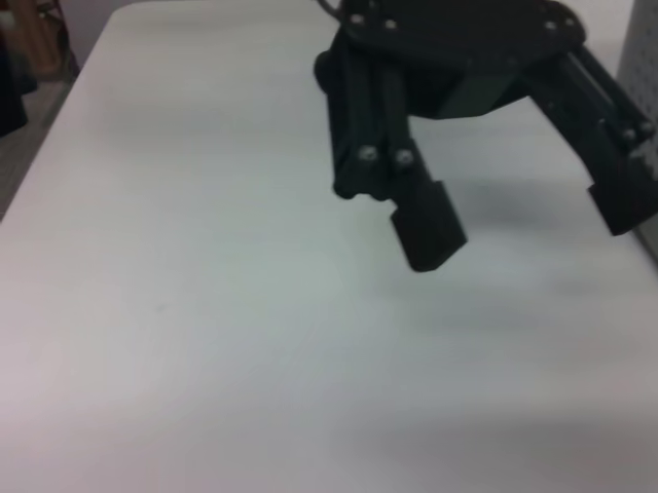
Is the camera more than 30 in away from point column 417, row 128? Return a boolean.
false

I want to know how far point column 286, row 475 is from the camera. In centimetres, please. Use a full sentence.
From where the picture was taken, point column 286, row 475 is about 22 cm away.

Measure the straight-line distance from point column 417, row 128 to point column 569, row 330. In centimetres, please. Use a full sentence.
The vector from point column 417, row 128 to point column 569, row 330 has a length of 18 cm.

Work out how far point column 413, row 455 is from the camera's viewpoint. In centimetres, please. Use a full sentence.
The z-distance from the camera to point column 413, row 455 is 23 cm.

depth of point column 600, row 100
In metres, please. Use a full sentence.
Relative to the camera, point column 600, row 100 sits at a depth of 0.22 m.

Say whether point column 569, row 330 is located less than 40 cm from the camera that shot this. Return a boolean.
true

